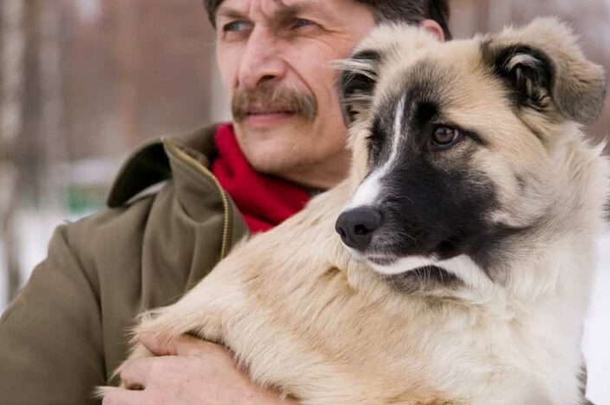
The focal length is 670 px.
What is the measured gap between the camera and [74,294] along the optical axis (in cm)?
245

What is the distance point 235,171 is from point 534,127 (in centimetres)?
124

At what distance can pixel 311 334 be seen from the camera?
2068 millimetres

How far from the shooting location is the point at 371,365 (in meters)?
1.95

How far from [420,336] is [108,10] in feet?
60.3

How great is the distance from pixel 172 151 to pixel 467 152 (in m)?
1.17

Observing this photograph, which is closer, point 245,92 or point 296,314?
point 296,314

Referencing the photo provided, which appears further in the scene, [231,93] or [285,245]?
[231,93]

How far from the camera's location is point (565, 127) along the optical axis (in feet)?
7.14

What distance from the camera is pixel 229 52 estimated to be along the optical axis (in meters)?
2.90

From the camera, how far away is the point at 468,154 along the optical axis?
7.06ft

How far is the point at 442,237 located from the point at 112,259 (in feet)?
4.07

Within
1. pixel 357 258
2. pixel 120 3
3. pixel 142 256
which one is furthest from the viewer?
pixel 120 3

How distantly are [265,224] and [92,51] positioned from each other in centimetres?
2086

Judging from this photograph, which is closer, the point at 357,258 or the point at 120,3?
the point at 357,258

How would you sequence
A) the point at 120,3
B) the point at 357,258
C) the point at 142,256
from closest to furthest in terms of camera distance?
the point at 357,258 < the point at 142,256 < the point at 120,3

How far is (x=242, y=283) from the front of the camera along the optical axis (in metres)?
2.23

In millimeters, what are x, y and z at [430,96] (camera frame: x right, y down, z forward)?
(419, -351, 2230)

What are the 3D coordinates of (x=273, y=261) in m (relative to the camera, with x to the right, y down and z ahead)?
(-0.11, 0.20, 2.25)

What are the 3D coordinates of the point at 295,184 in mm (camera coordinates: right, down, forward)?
(-41, -78, 2981)

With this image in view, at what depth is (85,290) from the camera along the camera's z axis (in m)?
2.48

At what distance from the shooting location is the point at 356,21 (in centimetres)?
286

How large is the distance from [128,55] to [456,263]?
58.6 ft
